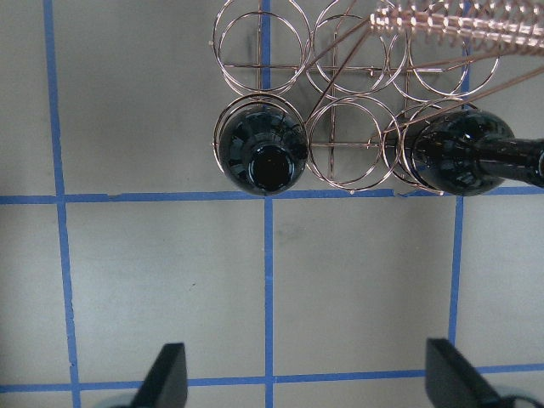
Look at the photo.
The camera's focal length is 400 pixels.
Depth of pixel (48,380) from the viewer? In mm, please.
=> 489 mm.
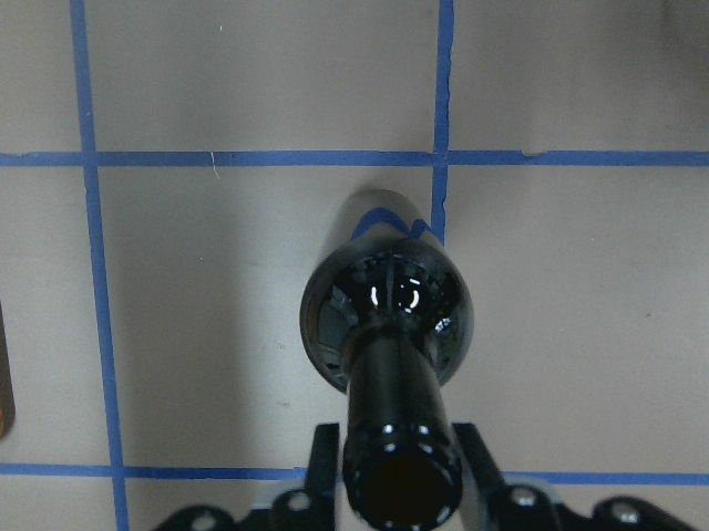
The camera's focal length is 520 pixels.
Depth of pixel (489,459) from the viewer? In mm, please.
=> 133 mm.
